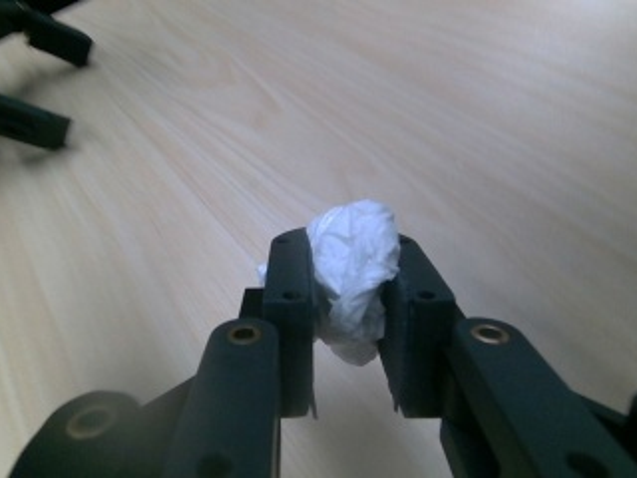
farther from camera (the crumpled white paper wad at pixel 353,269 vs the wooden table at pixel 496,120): the wooden table
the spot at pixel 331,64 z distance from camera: 26.6 centimetres
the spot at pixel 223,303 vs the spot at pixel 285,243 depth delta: 7.4 centimetres
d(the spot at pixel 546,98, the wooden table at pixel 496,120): 2.9 centimetres
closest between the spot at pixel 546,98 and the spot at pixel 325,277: the spot at pixel 325,277
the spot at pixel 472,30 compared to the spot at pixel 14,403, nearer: the spot at pixel 14,403
